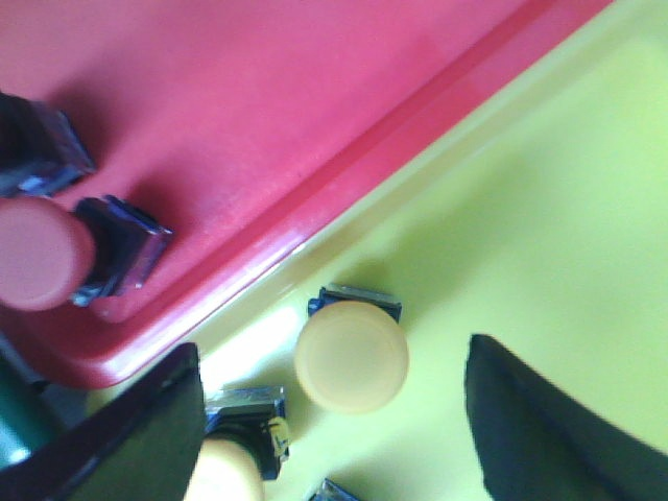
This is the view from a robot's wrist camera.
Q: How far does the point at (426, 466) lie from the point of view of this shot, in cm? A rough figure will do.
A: Approx. 24 cm.
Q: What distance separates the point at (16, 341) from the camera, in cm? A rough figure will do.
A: Approx. 21 cm.
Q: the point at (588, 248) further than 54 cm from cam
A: No.
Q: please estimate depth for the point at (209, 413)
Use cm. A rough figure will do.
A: Approx. 22 cm.
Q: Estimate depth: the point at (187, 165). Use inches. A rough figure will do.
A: Approx. 9 in.
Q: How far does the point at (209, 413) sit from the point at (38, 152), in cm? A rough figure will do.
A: Approx. 13 cm.
